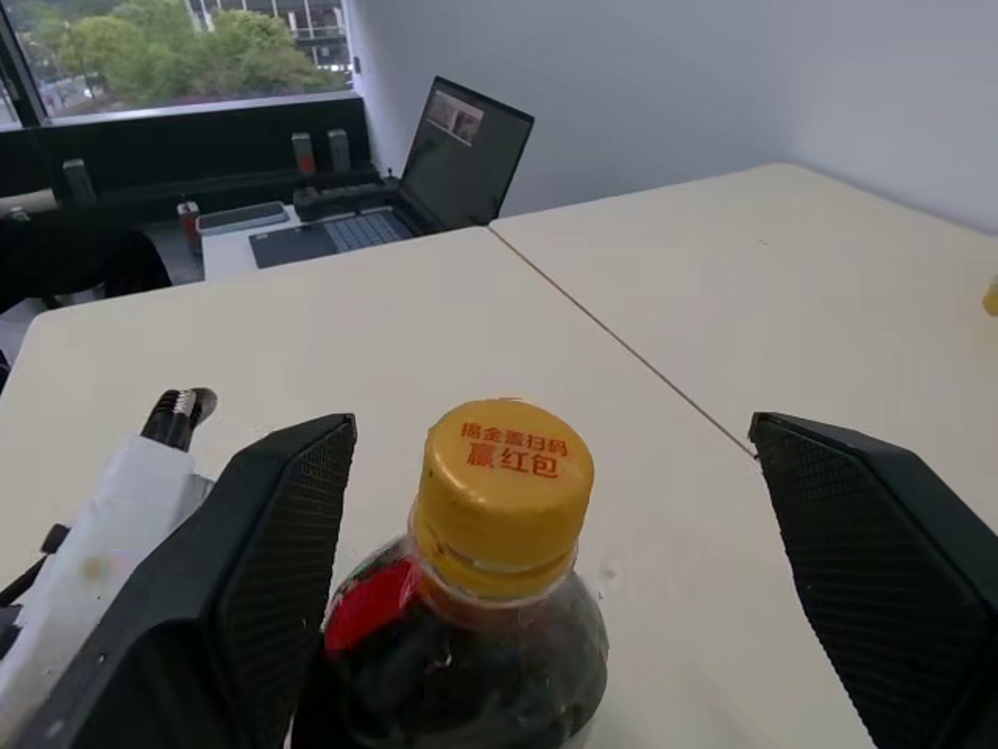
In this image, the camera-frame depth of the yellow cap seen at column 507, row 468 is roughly 8.9 centimetres.
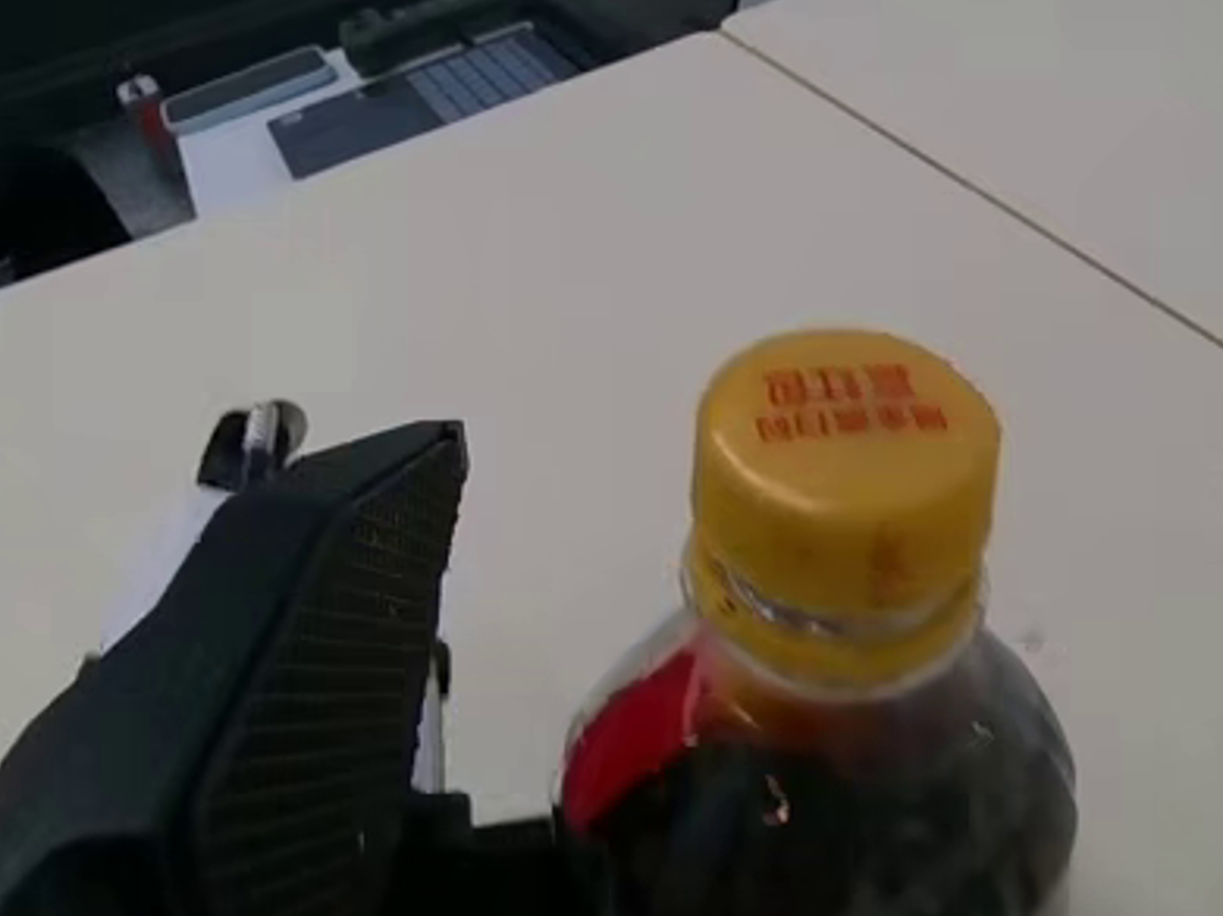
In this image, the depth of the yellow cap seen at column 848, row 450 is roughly 9.5 centimetres.
